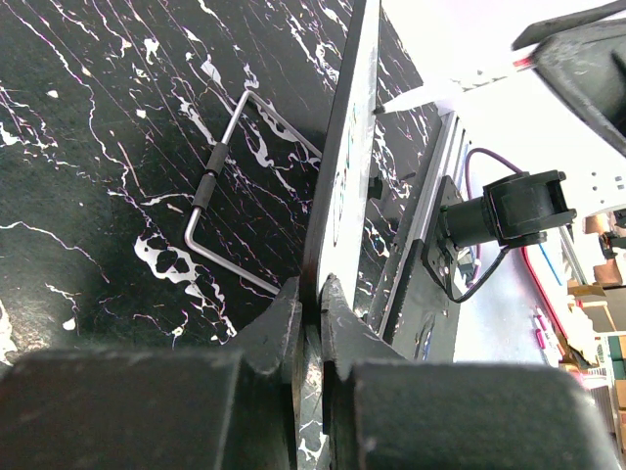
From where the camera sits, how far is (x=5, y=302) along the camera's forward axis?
17.1 centimetres

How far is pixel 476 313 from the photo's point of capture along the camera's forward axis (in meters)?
0.564

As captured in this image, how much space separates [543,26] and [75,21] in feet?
0.847

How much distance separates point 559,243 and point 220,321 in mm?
1250

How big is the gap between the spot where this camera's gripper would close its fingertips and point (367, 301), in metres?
0.240

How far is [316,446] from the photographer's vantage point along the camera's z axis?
283 mm

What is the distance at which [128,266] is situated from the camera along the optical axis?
21.6 cm

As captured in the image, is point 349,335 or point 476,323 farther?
point 476,323

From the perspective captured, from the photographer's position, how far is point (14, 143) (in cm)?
18.9

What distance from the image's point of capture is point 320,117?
1.291 feet

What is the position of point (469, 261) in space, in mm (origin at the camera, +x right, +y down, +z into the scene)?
(233, 35, 573)

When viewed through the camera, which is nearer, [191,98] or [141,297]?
[141,297]

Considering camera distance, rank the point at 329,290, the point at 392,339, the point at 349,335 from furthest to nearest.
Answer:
the point at 392,339, the point at 329,290, the point at 349,335

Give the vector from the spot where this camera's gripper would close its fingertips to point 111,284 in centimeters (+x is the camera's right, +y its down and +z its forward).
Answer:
(-10.9, 0.6, 5.8)

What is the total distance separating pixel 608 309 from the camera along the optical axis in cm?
319.4

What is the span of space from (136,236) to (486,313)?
0.540 m

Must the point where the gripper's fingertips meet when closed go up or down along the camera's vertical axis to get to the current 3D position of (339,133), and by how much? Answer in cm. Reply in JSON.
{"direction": "up", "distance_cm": 5.7}

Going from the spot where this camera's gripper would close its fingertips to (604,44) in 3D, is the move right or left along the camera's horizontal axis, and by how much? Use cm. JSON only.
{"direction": "right", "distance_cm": 13.2}

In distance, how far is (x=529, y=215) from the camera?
44.0 cm

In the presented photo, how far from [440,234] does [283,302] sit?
42.4 centimetres

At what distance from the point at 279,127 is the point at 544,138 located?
24.43 inches

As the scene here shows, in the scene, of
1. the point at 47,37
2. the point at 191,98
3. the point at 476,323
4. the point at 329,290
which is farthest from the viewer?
the point at 476,323

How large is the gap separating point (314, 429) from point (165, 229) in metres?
0.183

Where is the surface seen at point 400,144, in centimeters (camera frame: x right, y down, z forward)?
(11.8, -12.9, 52.2)

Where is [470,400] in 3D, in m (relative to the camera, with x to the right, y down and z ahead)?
(0.013, 0.014, 0.032)

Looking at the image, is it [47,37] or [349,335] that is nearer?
[349,335]

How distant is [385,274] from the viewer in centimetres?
41.5
